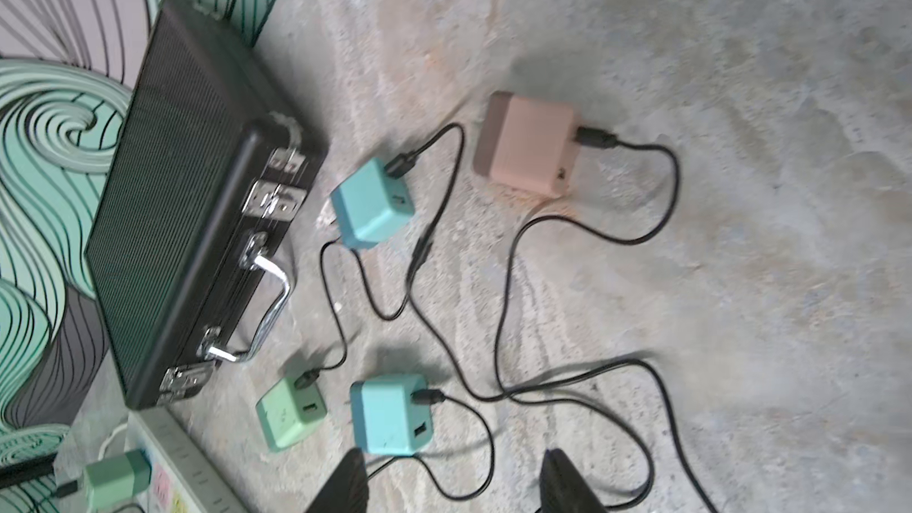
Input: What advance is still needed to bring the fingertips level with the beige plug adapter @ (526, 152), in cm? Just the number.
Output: 12.1
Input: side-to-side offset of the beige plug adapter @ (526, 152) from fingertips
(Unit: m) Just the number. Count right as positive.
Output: 0.036
